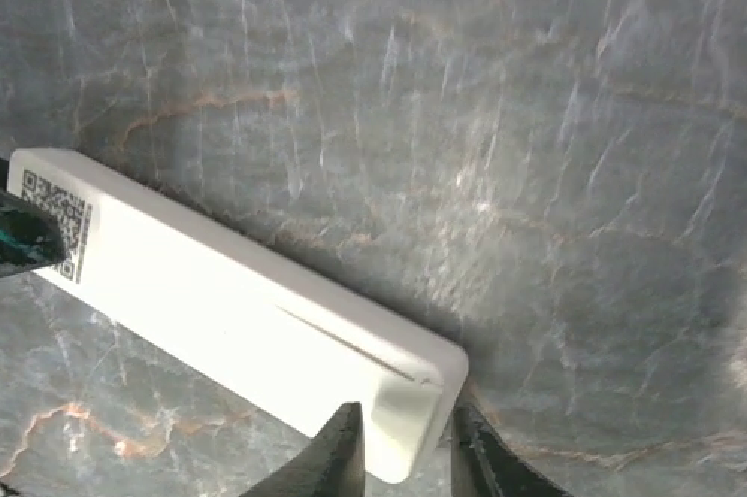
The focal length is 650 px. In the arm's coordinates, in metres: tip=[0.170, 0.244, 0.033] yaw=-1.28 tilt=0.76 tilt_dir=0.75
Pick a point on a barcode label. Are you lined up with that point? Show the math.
Barcode label: pixel (47, 194)
Where the gripper would land if lowered vertically: (415, 409)
Gap right in the image ≈ -0.116 m
Gap up in the image ≈ 0.050 m
Image right, in the arm's axes = (cos(yaw), sin(yaw)) = (cos(-1.28), sin(-1.28)) = (0.287, -0.958)
Image up, in the arm's axes = (-sin(yaw), cos(yaw)) = (0.958, 0.287)
Move = gap right × image right + gap up × image up = -0.116 × (0.287, -0.958) + 0.050 × (0.958, 0.287) = (0.015, 0.125) m
Target = tip + move = (0.170, 0.244) + (0.015, 0.125) = (0.185, 0.369) m
Distance to move = √(0.015² + 0.125²) = 0.126 m
Lined up (within 0.02 m)? 0.126 ≥ 0.02, so no
